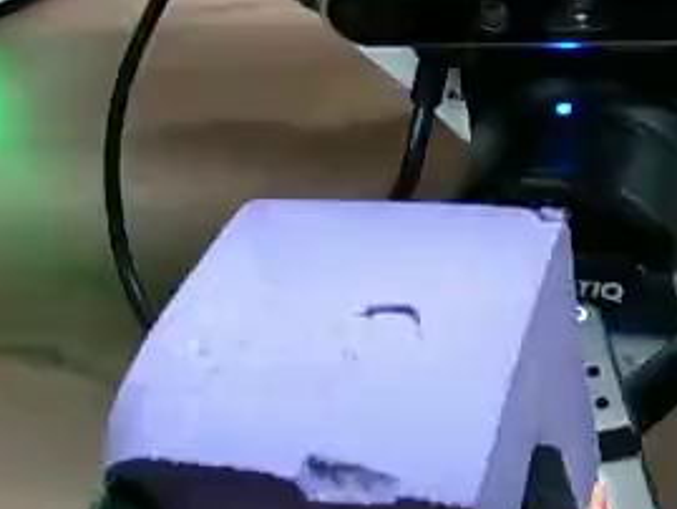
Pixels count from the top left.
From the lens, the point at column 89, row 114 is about 55.1 cm away.
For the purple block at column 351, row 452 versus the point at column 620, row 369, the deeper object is the point at column 620, row 369.
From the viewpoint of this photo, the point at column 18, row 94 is 59.9 cm away.
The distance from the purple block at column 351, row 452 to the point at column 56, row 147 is 43.7 cm.
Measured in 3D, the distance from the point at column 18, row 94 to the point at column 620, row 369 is 47.0 cm.
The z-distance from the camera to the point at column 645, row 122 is 25.8 cm.
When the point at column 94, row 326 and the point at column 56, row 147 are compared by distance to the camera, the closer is the point at column 94, row 326.
